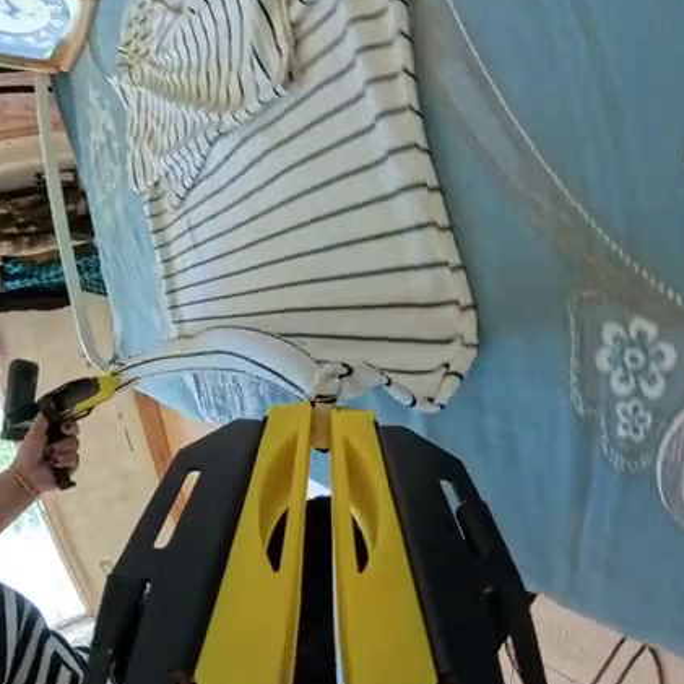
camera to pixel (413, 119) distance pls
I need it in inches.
11.7 in

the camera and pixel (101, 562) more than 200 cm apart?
yep

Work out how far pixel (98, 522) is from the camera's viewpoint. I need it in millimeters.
3535 mm

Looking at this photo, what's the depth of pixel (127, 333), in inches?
46.0 in

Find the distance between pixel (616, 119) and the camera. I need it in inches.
8.1 in

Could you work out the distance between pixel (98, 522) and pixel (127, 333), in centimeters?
329.8 cm

